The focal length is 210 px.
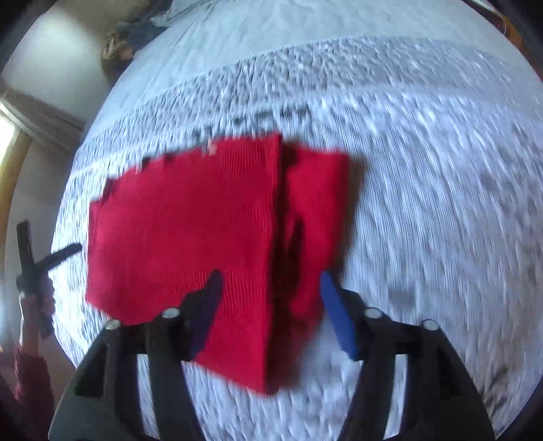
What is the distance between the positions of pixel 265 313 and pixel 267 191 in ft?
0.389

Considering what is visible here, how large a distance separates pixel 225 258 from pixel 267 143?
13.8 centimetres

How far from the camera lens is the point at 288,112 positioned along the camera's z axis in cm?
24.0

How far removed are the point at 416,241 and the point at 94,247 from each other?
51.8 cm

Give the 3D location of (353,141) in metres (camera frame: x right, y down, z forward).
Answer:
(0.086, -0.086, 0.195)

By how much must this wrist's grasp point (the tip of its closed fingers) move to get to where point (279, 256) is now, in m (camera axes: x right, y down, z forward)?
(0.005, -0.007, 0.055)

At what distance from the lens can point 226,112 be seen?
0.939 ft

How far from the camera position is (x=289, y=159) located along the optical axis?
0.697 feet

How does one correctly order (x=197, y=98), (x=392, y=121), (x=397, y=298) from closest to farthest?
(x=397, y=298)
(x=392, y=121)
(x=197, y=98)

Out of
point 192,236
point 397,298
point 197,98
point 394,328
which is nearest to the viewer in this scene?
point 394,328

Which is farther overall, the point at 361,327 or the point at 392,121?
the point at 392,121

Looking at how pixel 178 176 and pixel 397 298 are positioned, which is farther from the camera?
pixel 178 176

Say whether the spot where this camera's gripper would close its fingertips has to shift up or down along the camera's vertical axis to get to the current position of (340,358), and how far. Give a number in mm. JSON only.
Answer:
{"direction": "down", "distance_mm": 80}

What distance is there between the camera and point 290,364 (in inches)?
6.24

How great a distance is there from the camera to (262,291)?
181mm

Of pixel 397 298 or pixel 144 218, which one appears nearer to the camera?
pixel 397 298

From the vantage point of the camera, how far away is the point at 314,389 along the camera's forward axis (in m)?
0.141

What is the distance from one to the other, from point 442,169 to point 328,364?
20.9 centimetres

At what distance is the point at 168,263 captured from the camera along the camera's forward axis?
9.21 inches

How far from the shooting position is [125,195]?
316 mm

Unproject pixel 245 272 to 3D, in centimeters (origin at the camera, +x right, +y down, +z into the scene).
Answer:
(-2.5, 4.7, 19.5)

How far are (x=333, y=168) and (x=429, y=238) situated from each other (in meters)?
0.109

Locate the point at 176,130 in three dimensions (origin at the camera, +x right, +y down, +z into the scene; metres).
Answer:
(-0.171, -0.167, 0.321)

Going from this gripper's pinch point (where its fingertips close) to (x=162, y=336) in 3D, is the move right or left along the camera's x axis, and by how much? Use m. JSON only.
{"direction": "left", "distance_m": 0.039}

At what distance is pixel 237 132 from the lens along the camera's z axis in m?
0.264

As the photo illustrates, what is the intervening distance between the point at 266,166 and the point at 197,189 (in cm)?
10.0

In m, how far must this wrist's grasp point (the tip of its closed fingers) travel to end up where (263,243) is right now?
0.069
